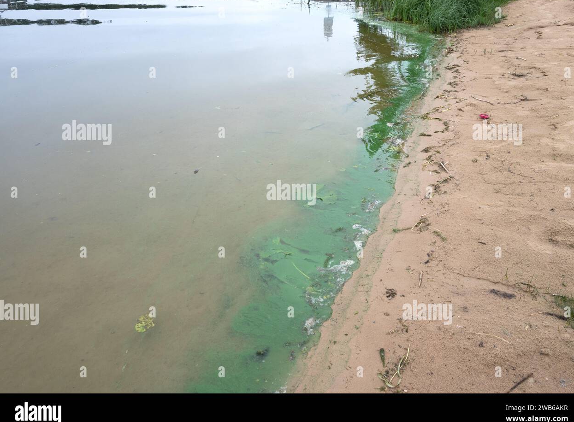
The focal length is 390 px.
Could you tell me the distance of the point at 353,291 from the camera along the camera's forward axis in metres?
2.55

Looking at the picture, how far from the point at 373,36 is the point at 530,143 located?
21.2ft

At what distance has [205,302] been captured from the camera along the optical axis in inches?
101

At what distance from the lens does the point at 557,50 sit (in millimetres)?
5936

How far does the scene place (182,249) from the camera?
2.99 meters

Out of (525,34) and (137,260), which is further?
(525,34)

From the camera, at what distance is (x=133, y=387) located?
2056mm

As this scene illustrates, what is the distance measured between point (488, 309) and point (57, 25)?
12.1m

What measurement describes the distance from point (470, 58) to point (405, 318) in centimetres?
598

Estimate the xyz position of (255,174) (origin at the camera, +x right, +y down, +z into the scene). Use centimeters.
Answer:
(-31, -36, 389)

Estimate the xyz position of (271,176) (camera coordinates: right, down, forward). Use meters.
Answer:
(-0.16, -0.34, 3.85)

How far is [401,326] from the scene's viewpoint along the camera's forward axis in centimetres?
218

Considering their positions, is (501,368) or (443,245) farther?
(443,245)

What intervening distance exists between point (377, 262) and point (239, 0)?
14398mm

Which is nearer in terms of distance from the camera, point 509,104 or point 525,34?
point 509,104

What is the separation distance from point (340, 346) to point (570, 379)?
107 cm

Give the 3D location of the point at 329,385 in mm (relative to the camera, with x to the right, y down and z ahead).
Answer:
(215, 889, 1968)

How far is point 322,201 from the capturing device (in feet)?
11.4

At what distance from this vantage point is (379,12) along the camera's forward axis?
1168cm

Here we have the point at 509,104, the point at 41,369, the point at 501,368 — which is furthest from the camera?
the point at 509,104

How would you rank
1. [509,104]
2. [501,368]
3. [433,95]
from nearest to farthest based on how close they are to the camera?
[501,368], [509,104], [433,95]

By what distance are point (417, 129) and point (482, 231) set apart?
7.25 ft

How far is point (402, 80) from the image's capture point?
20.8 ft
